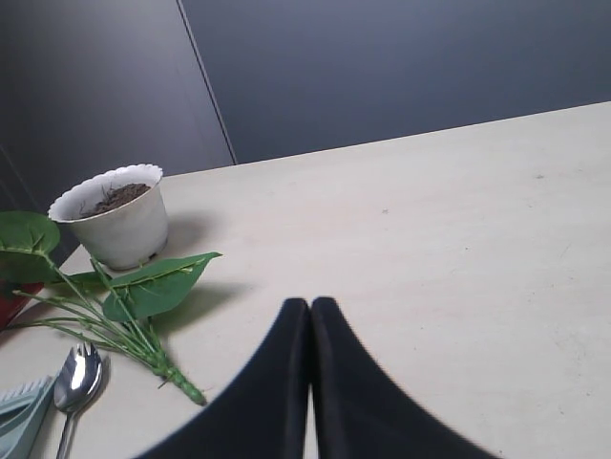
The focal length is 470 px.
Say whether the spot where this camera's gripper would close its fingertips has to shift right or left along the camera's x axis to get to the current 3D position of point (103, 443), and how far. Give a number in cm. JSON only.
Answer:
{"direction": "left", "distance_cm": 15.0}

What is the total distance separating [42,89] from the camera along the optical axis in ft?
3.72

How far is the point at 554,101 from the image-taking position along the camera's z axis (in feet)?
3.08

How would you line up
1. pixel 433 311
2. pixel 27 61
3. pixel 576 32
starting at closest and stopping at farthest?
pixel 433 311
pixel 576 32
pixel 27 61

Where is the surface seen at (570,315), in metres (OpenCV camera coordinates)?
(0.202, 0.081, 0.359)

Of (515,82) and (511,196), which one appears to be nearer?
(511,196)

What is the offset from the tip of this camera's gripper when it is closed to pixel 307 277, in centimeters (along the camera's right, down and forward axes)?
(0.2, 3.8, 35.1)

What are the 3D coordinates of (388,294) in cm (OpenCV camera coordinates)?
(7.6, 7.7, 42.5)

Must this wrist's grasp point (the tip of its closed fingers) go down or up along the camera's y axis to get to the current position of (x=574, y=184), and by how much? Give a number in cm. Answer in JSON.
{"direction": "up", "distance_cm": 5.8}

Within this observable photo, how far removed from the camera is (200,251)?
1.867 ft

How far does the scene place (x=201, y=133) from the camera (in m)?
1.09

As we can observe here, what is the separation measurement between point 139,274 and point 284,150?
0.65 metres

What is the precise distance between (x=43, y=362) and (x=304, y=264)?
270 mm

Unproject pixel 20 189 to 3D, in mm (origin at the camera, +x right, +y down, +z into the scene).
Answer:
(-774, -50, 1298)

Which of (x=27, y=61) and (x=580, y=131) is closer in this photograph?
(x=580, y=131)

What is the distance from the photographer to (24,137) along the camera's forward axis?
1.23 meters

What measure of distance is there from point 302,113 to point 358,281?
0.64 metres

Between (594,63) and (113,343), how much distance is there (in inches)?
37.03

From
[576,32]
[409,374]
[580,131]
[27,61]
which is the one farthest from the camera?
[27,61]

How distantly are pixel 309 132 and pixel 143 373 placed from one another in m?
0.73

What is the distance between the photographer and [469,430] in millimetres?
299

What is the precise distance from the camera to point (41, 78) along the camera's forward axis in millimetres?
1118

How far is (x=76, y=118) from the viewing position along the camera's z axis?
1148mm

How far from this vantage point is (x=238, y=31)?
949 mm

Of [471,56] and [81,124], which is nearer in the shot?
[471,56]

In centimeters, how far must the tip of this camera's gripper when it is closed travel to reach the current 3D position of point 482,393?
25.0

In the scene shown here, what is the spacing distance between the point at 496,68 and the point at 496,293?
2.174ft
